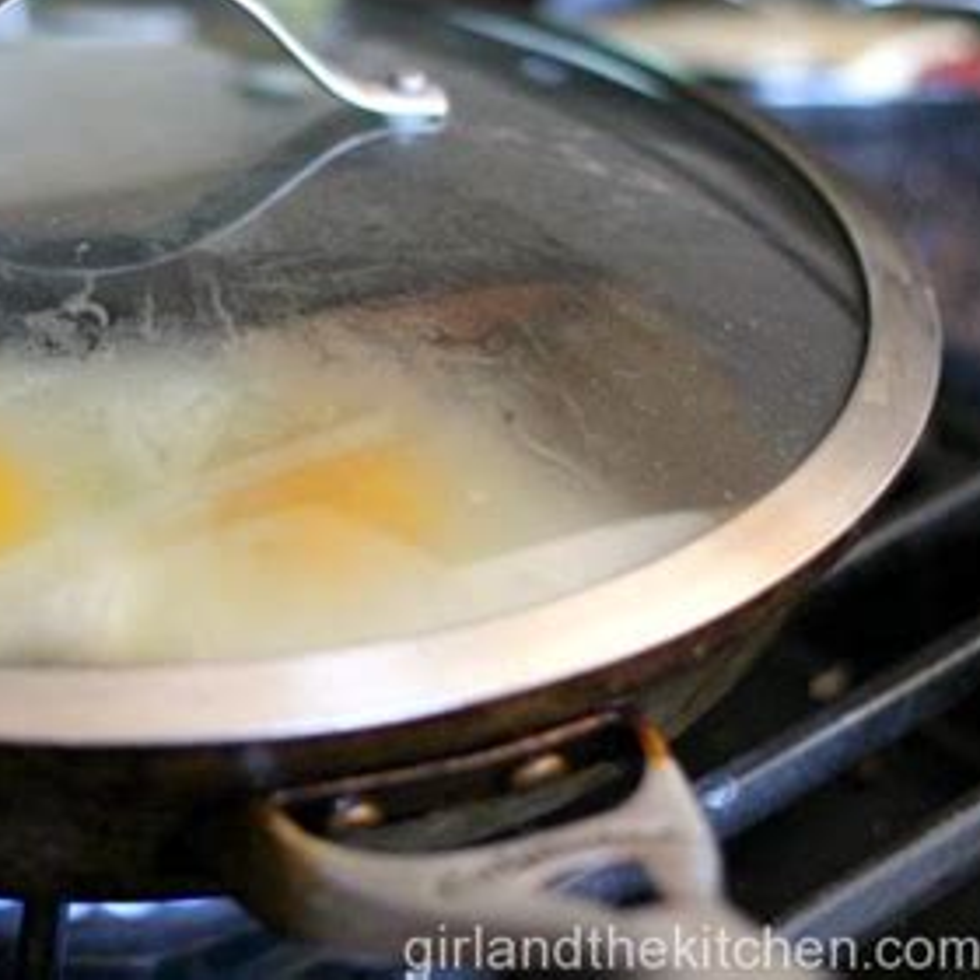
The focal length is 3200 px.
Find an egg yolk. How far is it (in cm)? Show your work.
Pixel: (341, 498)
Edge pixels: (215, 516), (432, 495)
Size in pixels = sqrt((432 - 215)^2 + (516 - 495)^2) = 218 px
Actual size ≈ 3.7 cm
Distance from the camera = focal length * actual size / size in pixels = 3200 * 3.7 / 218 = 54.3 cm
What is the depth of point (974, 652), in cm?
64.7
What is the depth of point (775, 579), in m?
0.52
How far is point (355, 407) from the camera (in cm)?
56.1
